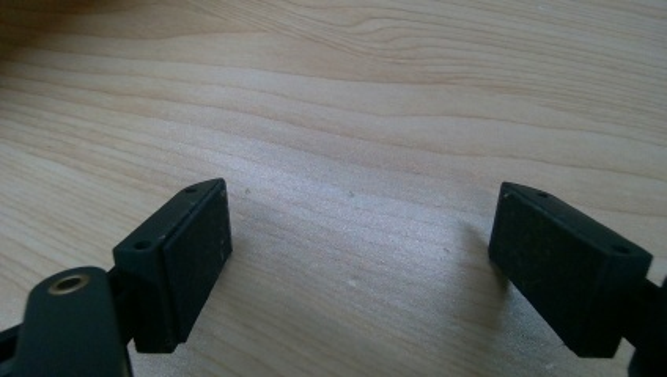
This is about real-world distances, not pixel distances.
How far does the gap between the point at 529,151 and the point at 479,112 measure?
2.2 cm

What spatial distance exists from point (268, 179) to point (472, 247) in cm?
6.7

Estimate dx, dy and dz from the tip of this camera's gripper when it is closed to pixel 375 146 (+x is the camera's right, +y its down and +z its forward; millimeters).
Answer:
(6, -21, 6)

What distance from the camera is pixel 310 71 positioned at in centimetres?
13.4

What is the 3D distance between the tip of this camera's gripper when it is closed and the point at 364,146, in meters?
0.022

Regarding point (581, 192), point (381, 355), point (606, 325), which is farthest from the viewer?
point (581, 192)

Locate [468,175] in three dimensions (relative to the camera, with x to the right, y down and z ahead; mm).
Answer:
(45, -4, 113)

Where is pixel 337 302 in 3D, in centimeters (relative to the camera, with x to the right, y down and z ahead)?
(0.1, 3.2, 9.5)

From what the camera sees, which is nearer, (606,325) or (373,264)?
(606,325)

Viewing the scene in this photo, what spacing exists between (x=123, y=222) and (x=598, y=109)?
0.170 meters

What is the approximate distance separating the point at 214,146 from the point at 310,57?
0.054 metres

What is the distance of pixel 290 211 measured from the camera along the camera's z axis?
107 mm

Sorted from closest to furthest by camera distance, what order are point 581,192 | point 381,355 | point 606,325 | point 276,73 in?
point 606,325
point 381,355
point 581,192
point 276,73

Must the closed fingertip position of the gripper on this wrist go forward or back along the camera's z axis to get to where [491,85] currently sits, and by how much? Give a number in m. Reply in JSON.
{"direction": "forward", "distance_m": 0.019}

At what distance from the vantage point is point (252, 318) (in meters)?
0.093

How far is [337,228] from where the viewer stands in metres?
0.104

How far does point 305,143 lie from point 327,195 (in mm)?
21

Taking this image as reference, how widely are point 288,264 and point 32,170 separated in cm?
9.3

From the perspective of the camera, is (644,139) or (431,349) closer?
(431,349)

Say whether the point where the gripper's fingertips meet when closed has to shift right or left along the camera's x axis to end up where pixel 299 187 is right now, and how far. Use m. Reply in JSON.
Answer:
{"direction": "left", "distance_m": 0.020}

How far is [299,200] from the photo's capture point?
0.357 ft

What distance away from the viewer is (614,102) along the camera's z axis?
5.01 inches

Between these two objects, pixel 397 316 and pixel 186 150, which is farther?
pixel 186 150

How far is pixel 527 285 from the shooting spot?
0.253 feet

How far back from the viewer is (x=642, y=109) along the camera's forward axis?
0.126 meters

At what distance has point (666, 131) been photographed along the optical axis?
0.398 feet

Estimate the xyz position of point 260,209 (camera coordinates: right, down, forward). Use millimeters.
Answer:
(-23, 7, 107)
